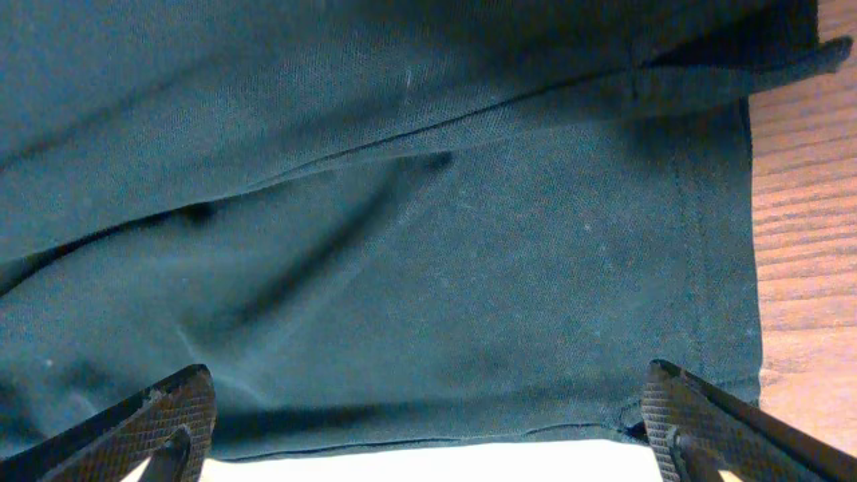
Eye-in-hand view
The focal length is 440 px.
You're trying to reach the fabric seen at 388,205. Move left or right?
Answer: Left.
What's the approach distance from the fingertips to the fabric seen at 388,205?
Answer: 0.078 metres.
